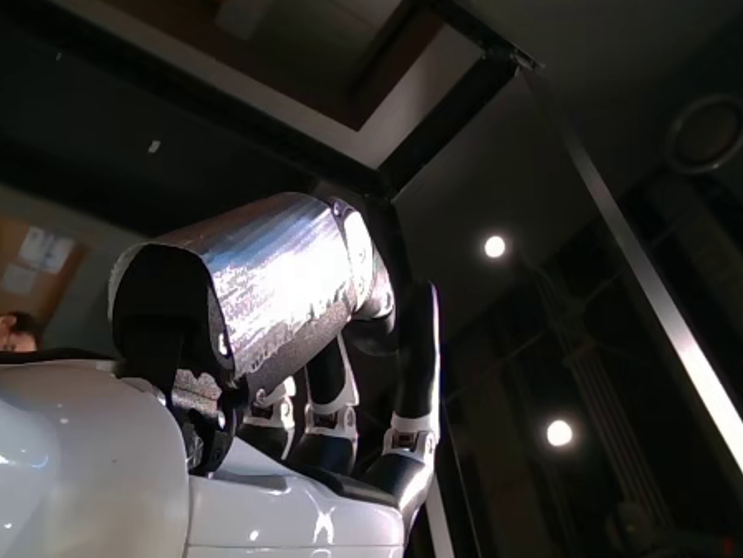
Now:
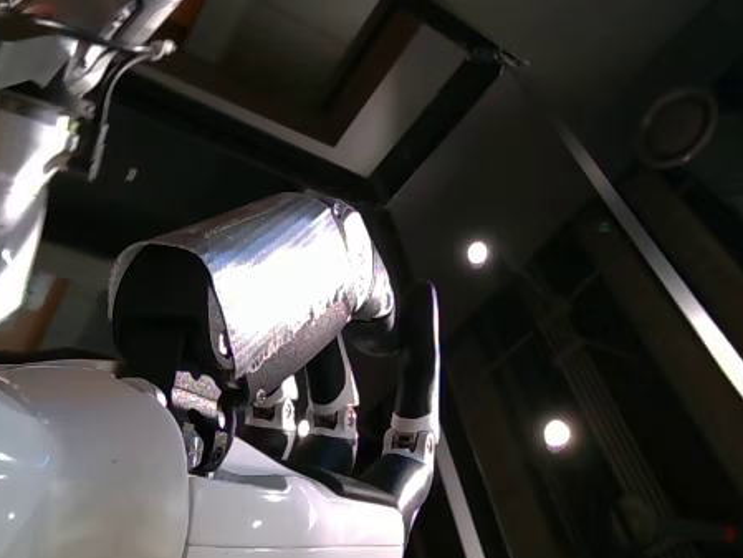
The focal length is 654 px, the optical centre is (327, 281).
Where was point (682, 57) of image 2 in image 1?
[720, 61]
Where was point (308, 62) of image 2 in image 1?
[337, 44]
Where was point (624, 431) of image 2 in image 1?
[629, 436]
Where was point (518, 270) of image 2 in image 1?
[535, 268]
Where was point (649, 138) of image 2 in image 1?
[678, 143]
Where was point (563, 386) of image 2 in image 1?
[571, 387]
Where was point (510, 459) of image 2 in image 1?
[512, 455]
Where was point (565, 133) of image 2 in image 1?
[572, 140]
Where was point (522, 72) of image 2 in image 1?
[535, 74]
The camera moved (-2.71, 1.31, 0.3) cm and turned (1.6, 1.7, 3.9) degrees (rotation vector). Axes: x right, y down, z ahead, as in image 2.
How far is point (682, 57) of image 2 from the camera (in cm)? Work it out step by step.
In image 1: (720, 61)
Lens distortion: small
Without the rotation = (720, 61) rotated by (-1.6, -1.7, -3.9) degrees = (676, 60)
Disparity in x = 676 - 682 = -6 px, too small to triangulate
Estimated depth ~ 297.2 cm
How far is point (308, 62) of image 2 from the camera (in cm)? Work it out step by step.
In image 1: (337, 44)
Lens distortion: small
Without the rotation = (337, 44) rotated by (-1.6, -1.7, -3.9) degrees = (302, 65)
Disparity in x = 302 - 308 = -6 px, too small to triangulate
Estimated depth ~ 300.7 cm
